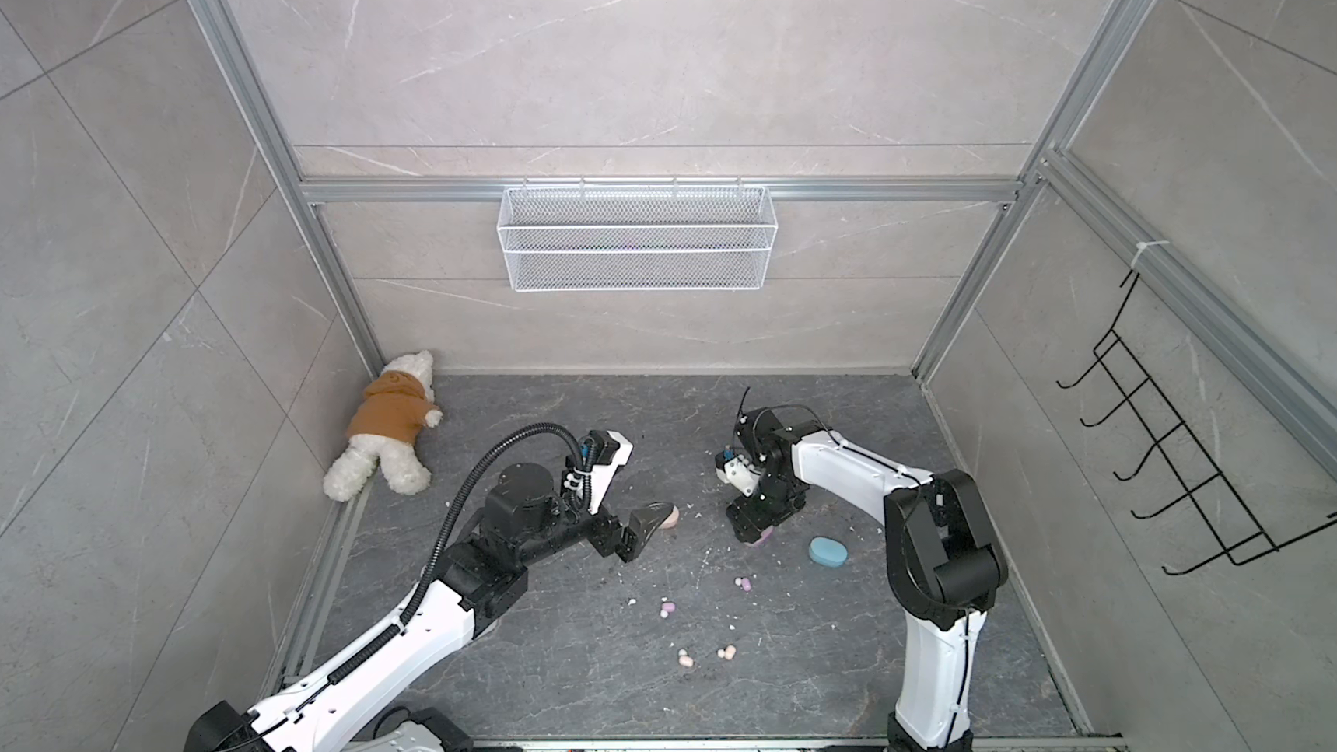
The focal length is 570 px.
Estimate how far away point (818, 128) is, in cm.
87.8
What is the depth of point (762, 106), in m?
0.847
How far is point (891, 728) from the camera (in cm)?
68.6
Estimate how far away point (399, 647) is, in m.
0.489
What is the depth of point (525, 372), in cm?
124.1
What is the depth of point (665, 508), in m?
0.691
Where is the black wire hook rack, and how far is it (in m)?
(1112, 351), 0.785 m
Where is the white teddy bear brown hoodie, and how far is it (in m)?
(393, 410), 1.070 m
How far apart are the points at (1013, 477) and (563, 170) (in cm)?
93.6
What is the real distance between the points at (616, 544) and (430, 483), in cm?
50.6
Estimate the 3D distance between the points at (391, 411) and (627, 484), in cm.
46.3
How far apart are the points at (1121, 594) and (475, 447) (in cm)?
105.6
